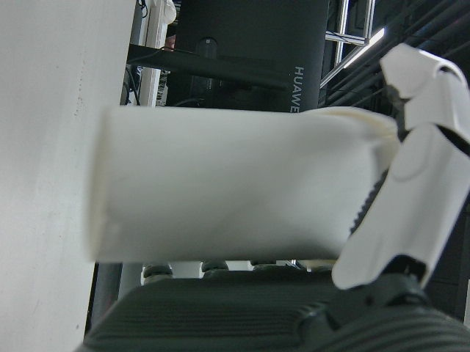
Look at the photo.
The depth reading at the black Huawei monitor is 69.6 centimeters.
